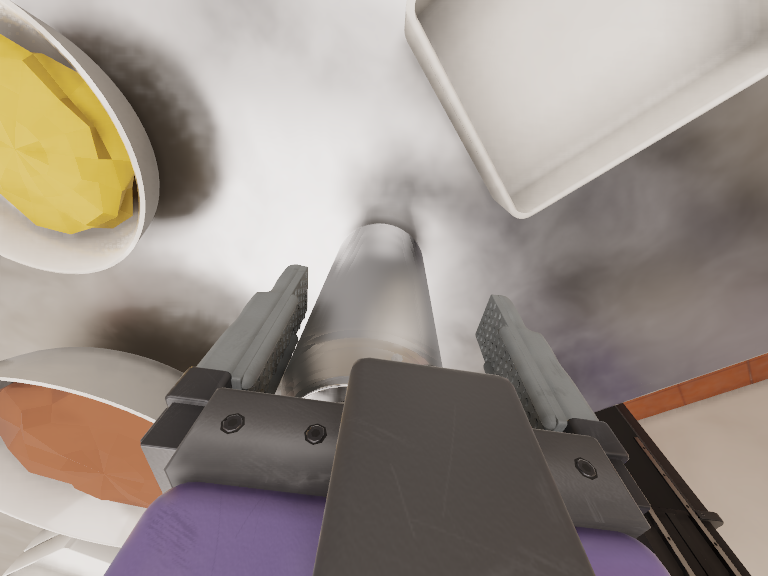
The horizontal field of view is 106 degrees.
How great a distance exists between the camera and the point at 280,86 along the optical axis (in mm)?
189

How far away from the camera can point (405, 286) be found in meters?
0.147

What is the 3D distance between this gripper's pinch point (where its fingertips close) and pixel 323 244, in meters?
0.111

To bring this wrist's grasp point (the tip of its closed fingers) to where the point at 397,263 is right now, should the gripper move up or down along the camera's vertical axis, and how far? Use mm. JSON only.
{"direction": "up", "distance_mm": 21}

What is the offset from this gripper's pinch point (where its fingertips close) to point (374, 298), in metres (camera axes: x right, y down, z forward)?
(-0.011, -0.003, -0.029)

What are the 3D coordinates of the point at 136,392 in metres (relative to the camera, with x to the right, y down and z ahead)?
(-0.198, 0.084, 0.234)

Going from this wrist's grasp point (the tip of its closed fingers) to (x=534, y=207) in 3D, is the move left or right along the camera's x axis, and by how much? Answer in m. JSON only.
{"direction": "right", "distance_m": 0.085}

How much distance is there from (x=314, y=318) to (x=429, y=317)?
0.180 feet

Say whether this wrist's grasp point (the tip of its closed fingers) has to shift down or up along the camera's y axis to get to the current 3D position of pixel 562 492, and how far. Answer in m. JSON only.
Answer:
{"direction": "down", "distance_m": 0.035}

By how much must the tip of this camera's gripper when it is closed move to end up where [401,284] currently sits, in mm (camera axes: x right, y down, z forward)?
(2, -9, -11)

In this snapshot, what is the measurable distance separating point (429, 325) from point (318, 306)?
0.054 m

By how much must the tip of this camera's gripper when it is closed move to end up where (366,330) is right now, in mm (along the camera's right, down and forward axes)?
(-13, 8, -48)

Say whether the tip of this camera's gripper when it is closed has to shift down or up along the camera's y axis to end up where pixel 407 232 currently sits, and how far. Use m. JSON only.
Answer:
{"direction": "up", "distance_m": 0.052}

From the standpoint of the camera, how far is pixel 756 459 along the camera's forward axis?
1322mm

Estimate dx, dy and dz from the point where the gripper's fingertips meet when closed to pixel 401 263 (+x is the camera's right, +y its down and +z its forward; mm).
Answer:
(3, -22, 10)

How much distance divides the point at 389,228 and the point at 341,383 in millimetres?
139

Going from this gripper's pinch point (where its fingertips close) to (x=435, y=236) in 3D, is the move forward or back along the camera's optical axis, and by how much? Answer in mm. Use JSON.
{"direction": "forward", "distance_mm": 78}

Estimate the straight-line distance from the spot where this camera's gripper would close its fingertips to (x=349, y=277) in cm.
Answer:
2.9

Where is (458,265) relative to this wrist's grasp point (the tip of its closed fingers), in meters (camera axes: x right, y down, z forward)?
(0.056, -0.027, 0.090)

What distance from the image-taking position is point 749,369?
1459 mm
